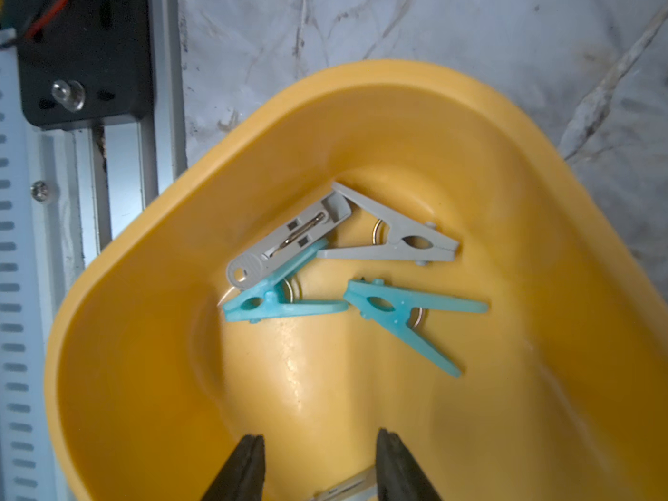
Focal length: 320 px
**Question:** Is the left half of the image free of the part of the shallow yellow plastic storage box at [586, 445]?
**Answer:** Yes

**Question:** Which side should I shove the shallow yellow plastic storage box at [586, 445] from, left or right, so it slides out of the frame across the closer side edge?
**Answer:** Left

